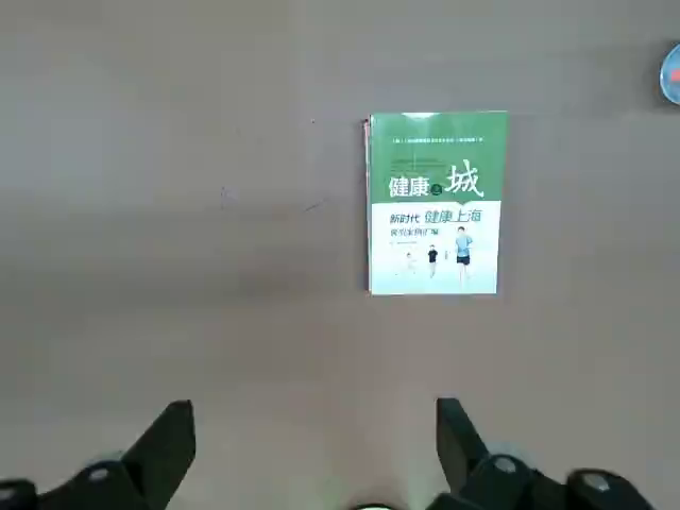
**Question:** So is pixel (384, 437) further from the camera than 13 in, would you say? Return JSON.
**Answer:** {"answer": true}

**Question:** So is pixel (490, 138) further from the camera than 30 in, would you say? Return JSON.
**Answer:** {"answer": false}

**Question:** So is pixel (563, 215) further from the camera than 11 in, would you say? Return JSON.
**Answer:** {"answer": true}

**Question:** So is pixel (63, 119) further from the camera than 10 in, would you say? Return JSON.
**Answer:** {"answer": true}

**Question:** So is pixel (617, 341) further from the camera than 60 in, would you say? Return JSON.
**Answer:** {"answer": false}

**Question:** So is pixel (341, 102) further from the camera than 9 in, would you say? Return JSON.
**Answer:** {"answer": true}

